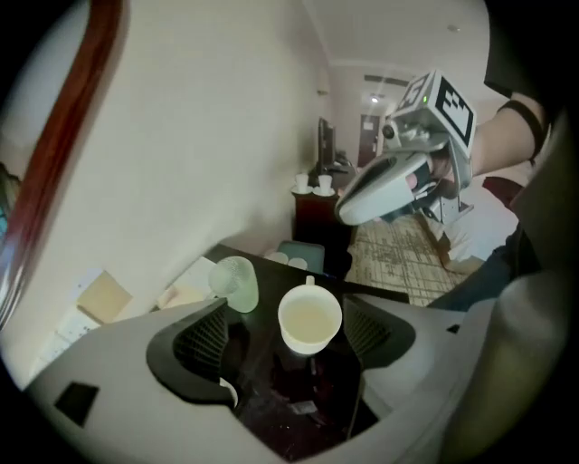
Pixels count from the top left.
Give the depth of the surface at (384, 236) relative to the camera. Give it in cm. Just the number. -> 149.6
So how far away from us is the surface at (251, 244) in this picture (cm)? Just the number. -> 62.1
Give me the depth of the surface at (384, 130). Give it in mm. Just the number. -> 118
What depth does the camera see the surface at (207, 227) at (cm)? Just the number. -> 38.9
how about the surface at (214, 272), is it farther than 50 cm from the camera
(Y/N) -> N
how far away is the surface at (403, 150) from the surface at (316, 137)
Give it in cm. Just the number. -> 167.0
